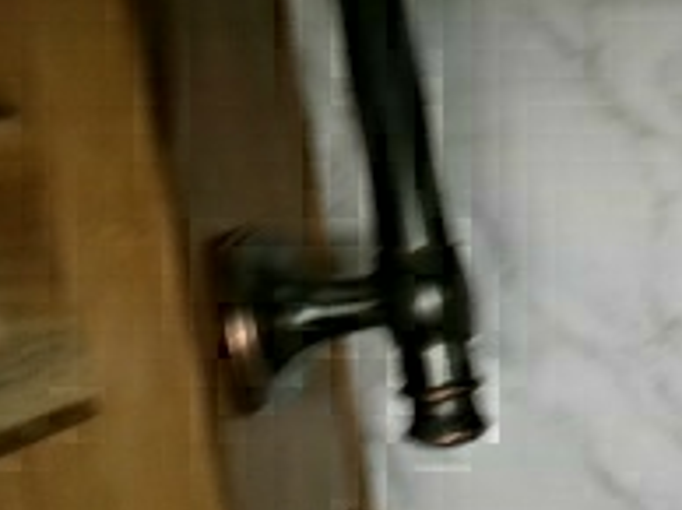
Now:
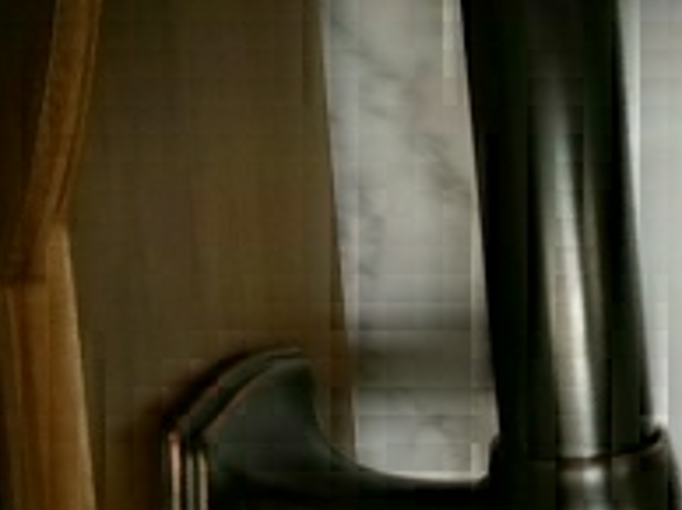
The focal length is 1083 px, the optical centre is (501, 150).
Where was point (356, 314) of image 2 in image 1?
[334, 242]
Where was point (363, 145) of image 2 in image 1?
[330, 141]
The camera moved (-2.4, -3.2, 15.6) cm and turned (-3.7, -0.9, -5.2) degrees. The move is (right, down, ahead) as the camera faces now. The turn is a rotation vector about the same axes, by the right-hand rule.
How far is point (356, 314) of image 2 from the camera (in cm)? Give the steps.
In image 1: (334, 242)
Lens distortion: small
With the camera's turn undone = (334, 242) rotated by (3.7, 0.9, 5.2) degrees = (347, 157)
Parallax in y = 157 - 314 = -157 px
Pixels from centre = 157 - 150 = 7 px
Depth = (focal length · move down - pixels from centre · move ahead) / parallax = (1083 · (-3.2) - 7 · 15.6) / (-157) = (-3465.6 - 109.2) / (-157) = -3574.8 / (-157) = 22.8 cm
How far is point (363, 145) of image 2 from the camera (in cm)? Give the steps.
In image 1: (330, 141)
Lens distortion: small
With the camera's turn undone = (330, 141) rotated by (3.7, 0.9, 5.2) degrees = (352, 56)
Parallax in y = 56 - 145 = -89 px
Pixels from centre = 56 - 150 = -94 px
Depth = (focal length · move down - pixels from centre · move ahead) / parallax = (1083 · (-3.2) - (-94) · 15.6) / (-89) = (-3465.6 - (-1466.4)) / (-89) = -1999.2 / (-89) = 22.5 cm
